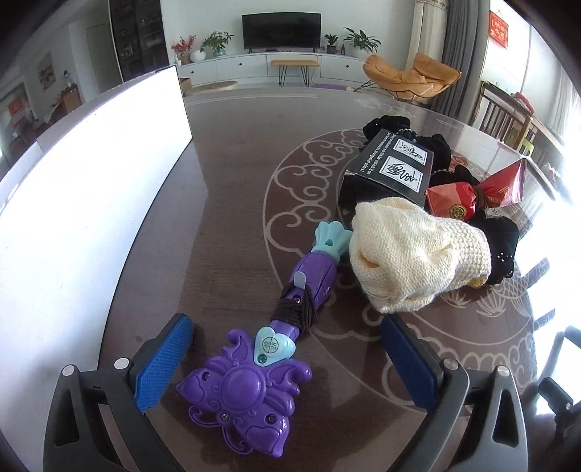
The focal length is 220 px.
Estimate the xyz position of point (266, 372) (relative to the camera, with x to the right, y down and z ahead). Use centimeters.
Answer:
(-0.8, 5.1, 8.5)

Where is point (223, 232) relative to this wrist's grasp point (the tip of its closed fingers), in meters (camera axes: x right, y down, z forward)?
(-0.043, -0.049, 0.022)

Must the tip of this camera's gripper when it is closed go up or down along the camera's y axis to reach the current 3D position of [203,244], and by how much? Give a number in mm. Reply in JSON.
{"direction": "up", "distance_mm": 40}

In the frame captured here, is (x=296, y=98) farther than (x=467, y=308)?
Yes

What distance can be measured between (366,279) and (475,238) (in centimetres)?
8.2

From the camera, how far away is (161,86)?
150mm

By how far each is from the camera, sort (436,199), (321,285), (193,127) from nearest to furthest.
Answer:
(321,285), (436,199), (193,127)

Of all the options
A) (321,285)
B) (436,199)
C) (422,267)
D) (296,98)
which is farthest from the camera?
(296,98)

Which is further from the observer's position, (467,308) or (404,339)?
(467,308)

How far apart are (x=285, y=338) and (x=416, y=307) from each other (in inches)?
2.71

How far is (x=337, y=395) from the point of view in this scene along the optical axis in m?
0.094

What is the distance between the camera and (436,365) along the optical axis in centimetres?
6.2

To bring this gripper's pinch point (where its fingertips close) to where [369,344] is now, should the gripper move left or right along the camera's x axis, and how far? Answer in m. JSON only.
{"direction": "right", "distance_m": 0.046}

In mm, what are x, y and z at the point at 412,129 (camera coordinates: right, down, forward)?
(200, -191, 269)

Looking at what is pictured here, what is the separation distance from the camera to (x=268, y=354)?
0.291 feet

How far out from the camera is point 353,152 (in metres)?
0.212

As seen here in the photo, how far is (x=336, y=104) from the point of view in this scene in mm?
307

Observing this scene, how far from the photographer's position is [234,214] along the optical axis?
16.2 centimetres

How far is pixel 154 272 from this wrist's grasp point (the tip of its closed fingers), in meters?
0.091

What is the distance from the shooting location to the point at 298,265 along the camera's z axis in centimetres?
11.2

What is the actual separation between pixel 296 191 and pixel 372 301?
0.358 ft

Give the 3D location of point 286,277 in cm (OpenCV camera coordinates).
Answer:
(0.1, 1.5, 13.2)

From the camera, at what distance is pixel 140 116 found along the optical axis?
0.136 meters

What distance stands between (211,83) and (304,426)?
300.8 cm

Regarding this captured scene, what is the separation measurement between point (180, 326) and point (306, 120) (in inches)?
10.94

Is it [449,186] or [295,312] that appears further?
[449,186]

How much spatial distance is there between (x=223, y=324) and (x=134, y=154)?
155 mm
